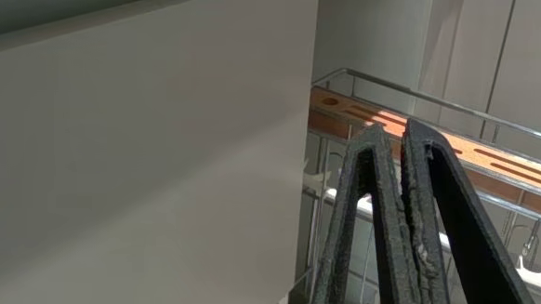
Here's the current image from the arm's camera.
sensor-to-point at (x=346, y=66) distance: 814 mm
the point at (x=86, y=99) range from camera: 321 mm
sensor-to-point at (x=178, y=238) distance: 427 mm
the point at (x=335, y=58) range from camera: 817 mm
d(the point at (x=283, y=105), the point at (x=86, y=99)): 199 mm
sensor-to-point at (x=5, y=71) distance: 277 mm
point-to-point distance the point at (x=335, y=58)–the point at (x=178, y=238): 459 mm
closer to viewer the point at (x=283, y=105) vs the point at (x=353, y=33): the point at (x=283, y=105)
